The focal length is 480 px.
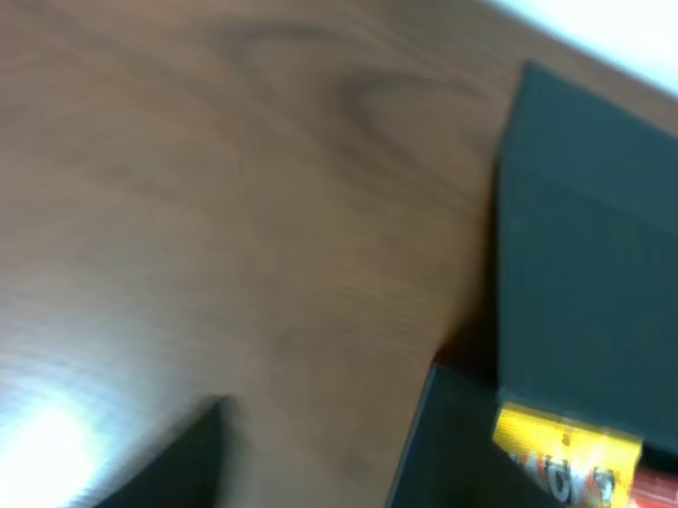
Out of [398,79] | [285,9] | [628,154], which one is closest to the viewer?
[285,9]

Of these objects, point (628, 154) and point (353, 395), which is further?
point (628, 154)

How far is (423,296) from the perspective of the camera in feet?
1.127

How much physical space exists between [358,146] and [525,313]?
15.3cm

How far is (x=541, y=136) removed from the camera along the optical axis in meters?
0.365

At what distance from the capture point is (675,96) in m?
0.402

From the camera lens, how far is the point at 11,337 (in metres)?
0.274

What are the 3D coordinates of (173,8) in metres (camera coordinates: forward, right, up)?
(0.296, -0.104, 0.154)

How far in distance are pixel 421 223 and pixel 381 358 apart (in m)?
0.099

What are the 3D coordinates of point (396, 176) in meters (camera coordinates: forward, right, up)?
(0.337, 0.040, 0.054)

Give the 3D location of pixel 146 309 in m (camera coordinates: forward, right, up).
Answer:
(0.294, -0.118, -0.034)

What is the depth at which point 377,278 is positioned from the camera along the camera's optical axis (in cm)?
33.4

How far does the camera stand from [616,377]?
1.007 ft

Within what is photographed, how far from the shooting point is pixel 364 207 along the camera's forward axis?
331 mm

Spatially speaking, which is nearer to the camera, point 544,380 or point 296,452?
point 544,380

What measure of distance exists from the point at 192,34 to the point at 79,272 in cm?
16.3

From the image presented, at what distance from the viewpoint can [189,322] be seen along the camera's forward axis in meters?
0.301

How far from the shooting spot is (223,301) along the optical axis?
0.307 metres

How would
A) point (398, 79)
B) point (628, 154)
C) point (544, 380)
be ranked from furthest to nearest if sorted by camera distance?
point (628, 154) > point (398, 79) > point (544, 380)

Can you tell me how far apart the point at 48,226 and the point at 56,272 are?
0.090 feet

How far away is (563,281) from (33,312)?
13.11 inches

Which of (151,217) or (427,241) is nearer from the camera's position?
(151,217)

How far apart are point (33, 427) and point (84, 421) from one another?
2.8cm
